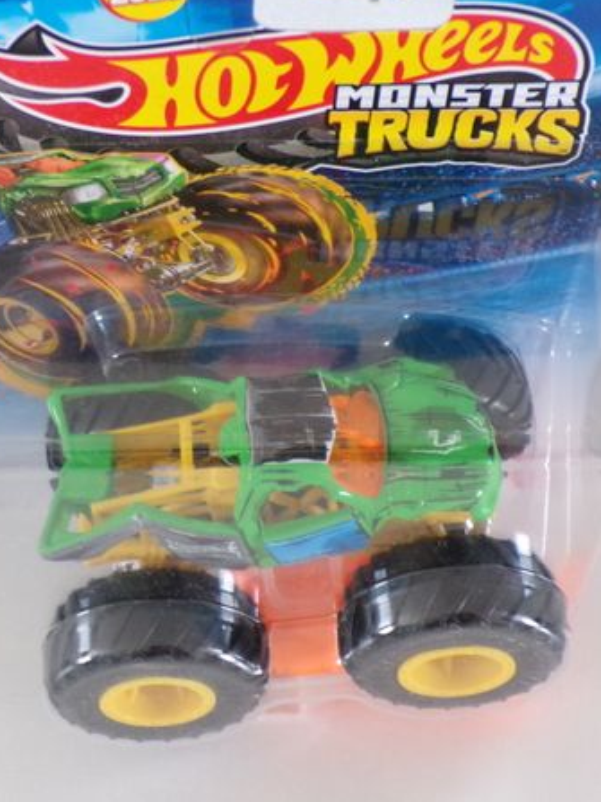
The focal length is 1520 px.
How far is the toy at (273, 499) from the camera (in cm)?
27.2
